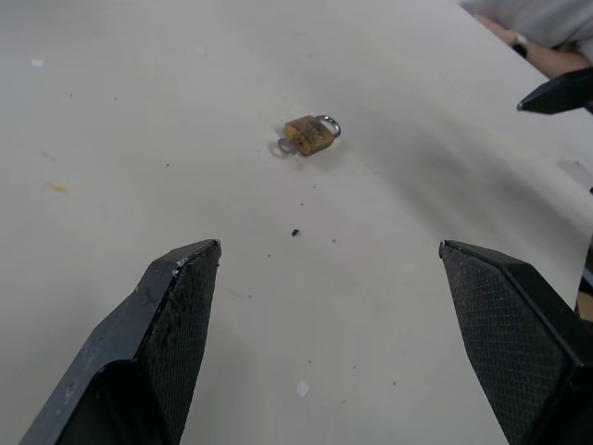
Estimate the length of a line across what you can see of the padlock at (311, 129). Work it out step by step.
Real size ≈ 2.2 cm
Edge pixels: (305, 116), (321, 150)
Apparent size = √((321 − 305)² + (150 − 116)²) = 38 px
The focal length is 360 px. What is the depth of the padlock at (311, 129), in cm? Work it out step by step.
Depth = focal length × real size ÷ apparent size = 360 × 2.2 ÷ 38 = 20.8 cm
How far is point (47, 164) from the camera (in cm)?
12.6
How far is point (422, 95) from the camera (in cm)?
29.6
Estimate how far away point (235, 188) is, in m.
0.160
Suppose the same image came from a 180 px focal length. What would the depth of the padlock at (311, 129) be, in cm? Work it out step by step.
Depth = focal length × real size ÷ apparent size = 180 × 2.2 ÷ 38 = 10.4 cm
